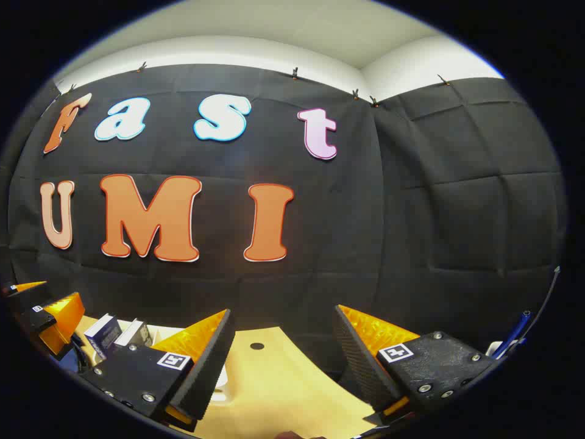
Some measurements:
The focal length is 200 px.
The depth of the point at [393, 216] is 29.1 inches.
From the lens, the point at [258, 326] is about 26.5 inches away.
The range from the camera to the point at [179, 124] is 19.0 inches.
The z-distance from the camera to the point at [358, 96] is 31.0 inches.
